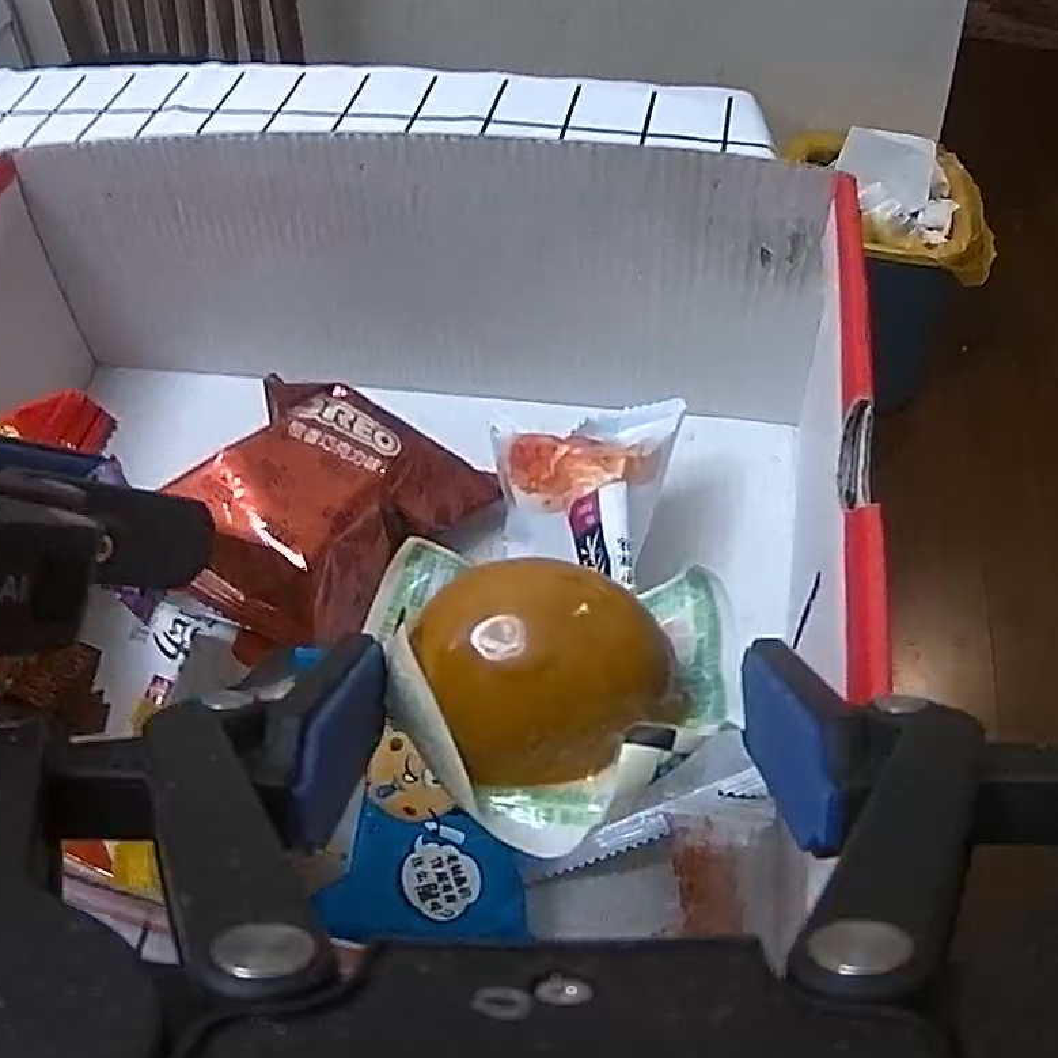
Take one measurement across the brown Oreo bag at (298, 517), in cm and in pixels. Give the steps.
True size ≈ 7.5 cm
Endpoints: (204, 602), (404, 422)
Size in pixels = √((404 − 204)² + (602 − 422)²) = 269 px
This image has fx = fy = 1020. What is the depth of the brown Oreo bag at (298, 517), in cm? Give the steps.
Depth = focal length × true size / size in pixels = 1020 × 7.5 / 269 = 28.4 cm
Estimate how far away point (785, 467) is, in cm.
32.5
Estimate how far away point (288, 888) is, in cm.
6.3
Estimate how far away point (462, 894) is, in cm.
21.0
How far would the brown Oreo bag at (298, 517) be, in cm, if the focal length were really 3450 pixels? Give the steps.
Depth = focal length × true size / size in pixels = 3450 × 7.5 / 269 = 96.2 cm
